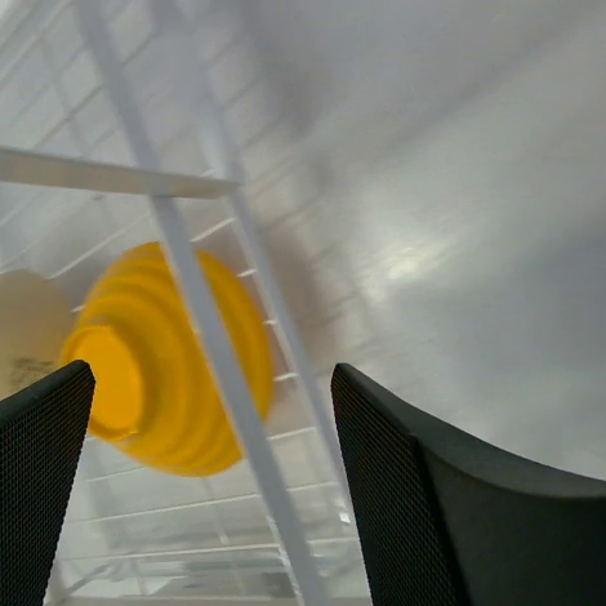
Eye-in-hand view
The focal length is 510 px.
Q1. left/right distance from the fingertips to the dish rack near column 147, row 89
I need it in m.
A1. Close to 0.049 meters left.

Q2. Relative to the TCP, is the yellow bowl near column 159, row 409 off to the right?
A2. No.

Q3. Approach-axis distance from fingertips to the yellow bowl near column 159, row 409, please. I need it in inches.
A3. The yellow bowl near column 159, row 409: 1.2 inches.

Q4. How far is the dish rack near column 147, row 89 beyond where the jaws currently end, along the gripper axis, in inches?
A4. 9.0 inches from the fingertips.

